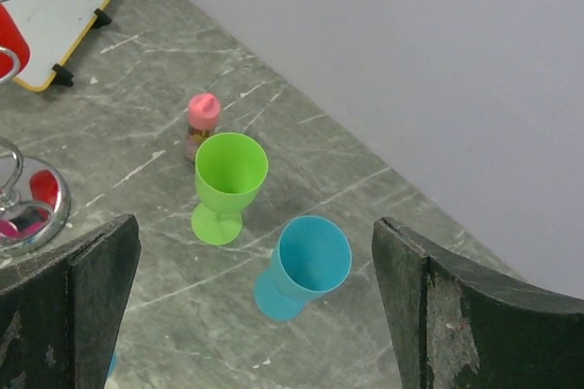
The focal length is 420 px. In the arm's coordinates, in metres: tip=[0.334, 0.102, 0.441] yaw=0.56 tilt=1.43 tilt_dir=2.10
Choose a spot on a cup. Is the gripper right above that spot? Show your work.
Cup: pixel (310, 266)
Going straight down, the gripper lands at: (196, 363)
Offset right in the picture ≈ 0.123 m
Offset up in the picture ≈ 0.104 m
Picture right, in the arm's axes = (cos(yaw), sin(yaw)) = (cos(0.56), sin(0.56)) = (0.847, 0.531)
Picture up, in the arm's axes = (-sin(yaw), cos(yaw)) = (-0.531, 0.847)
Move = offset right × picture right + offset up × picture up = 0.123 × (0.847, 0.531) + 0.104 × (-0.531, 0.847) = (0.049, 0.153) m
Target = tip + move = (0.334, 0.102) + (0.049, 0.153) = (0.383, 0.255) m
Distance to move = √(0.049² + 0.153²) = 0.161 m
Lined up (within 0.02 m)? 0.161 ≥ 0.02, so no
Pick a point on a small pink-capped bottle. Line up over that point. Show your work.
Small pink-capped bottle: pixel (203, 106)
Going straight down, the gripper lands at: (196, 363)
Offset right in the picture ≈ -0.026 m
Offset up in the picture ≈ 0.296 m
Picture right, in the arm's axes = (cos(yaw), sin(yaw)) = (cos(0.56), sin(0.56)) = (0.847, 0.531)
Picture up, in the arm's axes = (-sin(yaw), cos(yaw)) = (-0.531, 0.847)
Move = offset right × picture right + offset up × picture up = -0.026 × (0.847, 0.531) + 0.296 × (-0.531, 0.847) = (-0.179, 0.237) m
Target = tip + move = (0.334, 0.102) + (-0.179, 0.237) = (0.155, 0.339) m
Distance to move = √((-0.179)² + 0.237²) = 0.297 m
Lined up before the move (within 0.02 m)? 0.297 ≥ 0.02, so no
